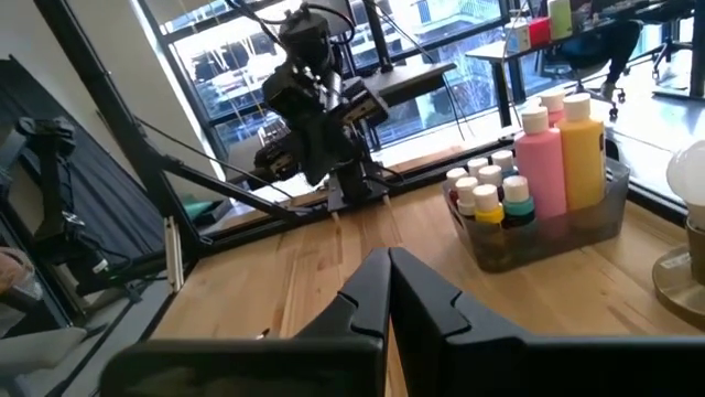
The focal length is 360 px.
point (71, 95) camera range ... 283 centimetres
point (430, 278) depth estimate ... 8 centimetres
more distant: point (46, 245) or point (68, 286) ... Point (68, 286)
point (684, 110) range from camera ... 244 centimetres
point (49, 110) z distance from camera ... 254 centimetres
measured depth of point (316, 22) ... 44 centimetres
point (430, 278) / point (71, 95) distance ... 370 centimetres
est. distance point (316, 22) to point (68, 286) ... 297 centimetres
